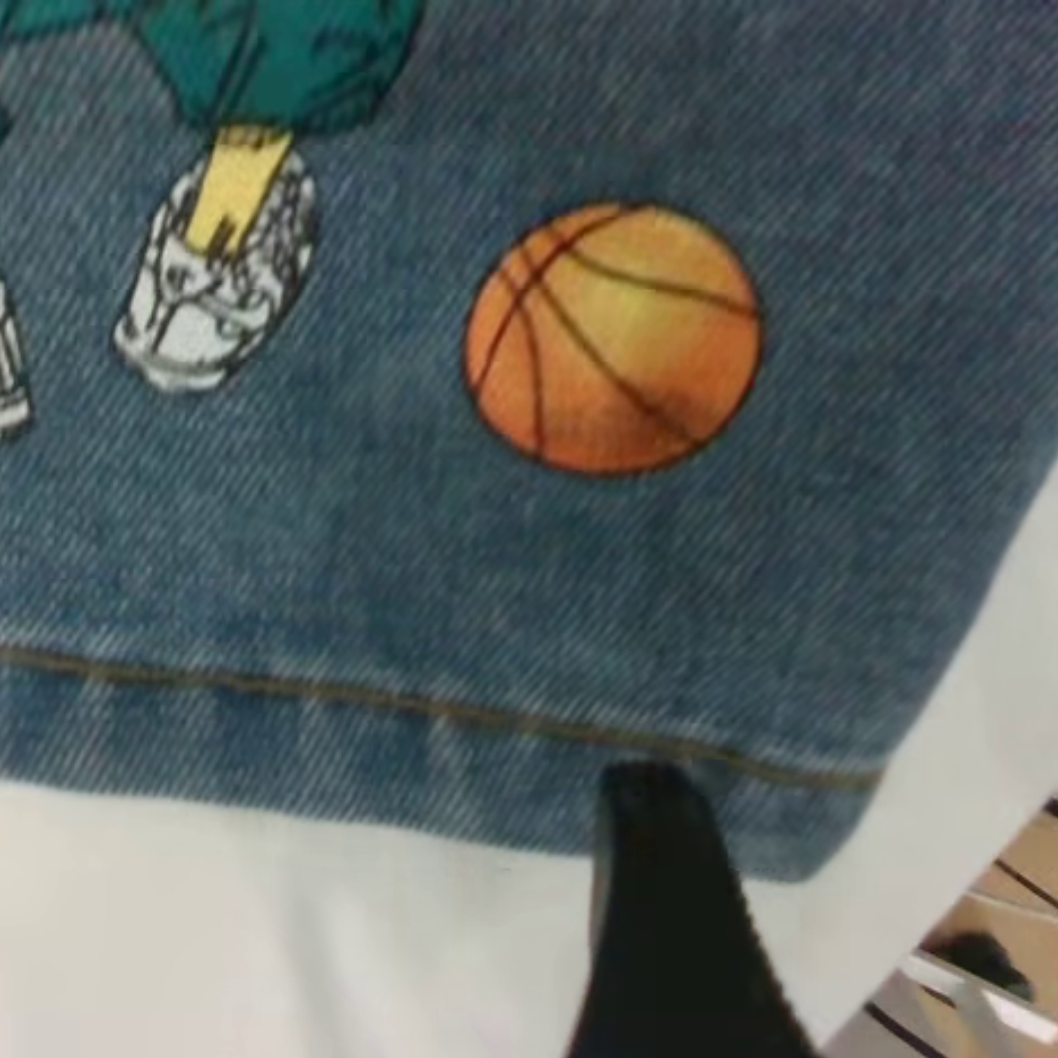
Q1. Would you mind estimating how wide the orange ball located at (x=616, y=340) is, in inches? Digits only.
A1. 1.1

